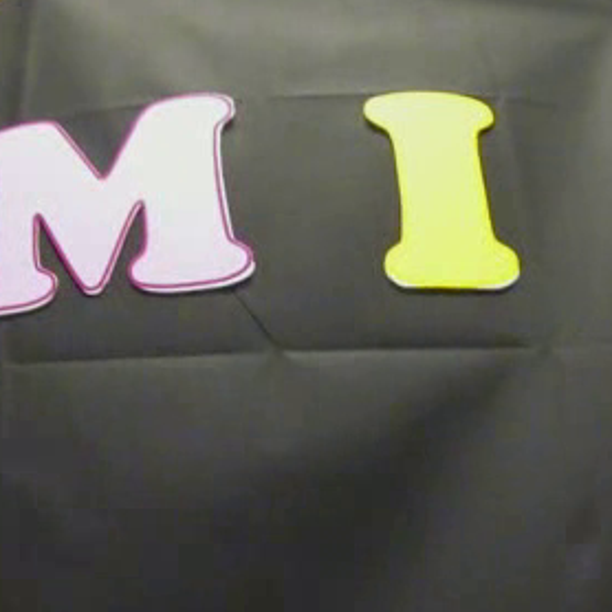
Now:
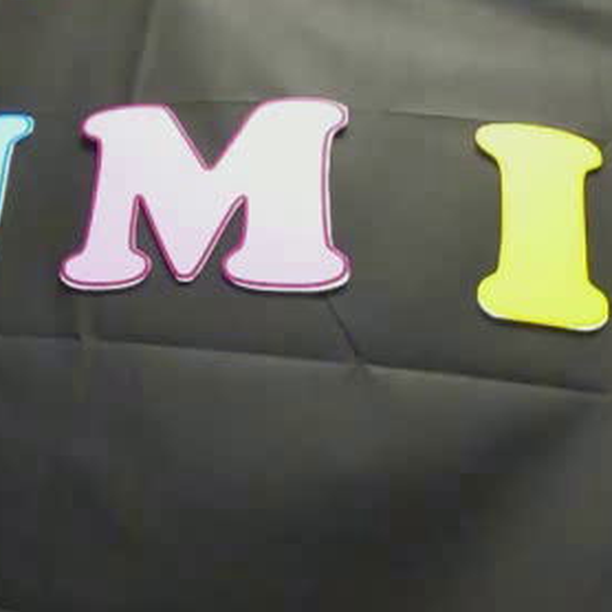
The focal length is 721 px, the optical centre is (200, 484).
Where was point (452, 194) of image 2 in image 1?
[348, 171]
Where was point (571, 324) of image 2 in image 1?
[483, 284]
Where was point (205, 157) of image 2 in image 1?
[99, 166]
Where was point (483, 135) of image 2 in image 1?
[371, 108]
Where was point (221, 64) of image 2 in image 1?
[105, 71]
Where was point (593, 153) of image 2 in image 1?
[484, 111]
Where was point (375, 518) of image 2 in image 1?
[315, 503]
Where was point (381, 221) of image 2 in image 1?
[281, 206]
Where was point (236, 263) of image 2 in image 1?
[142, 268]
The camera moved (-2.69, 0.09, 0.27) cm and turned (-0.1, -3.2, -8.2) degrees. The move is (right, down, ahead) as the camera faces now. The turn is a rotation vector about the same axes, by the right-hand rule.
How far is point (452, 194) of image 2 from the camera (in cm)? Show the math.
Same point in image 1: (348, 171)
Lens distortion: too large to triangulate
Depth by eye ≈ 80.3 cm
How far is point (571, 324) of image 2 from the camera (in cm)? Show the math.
Same point in image 1: (483, 284)
Lens distortion: too large to triangulate
Depth by eye ≈ 75.6 cm
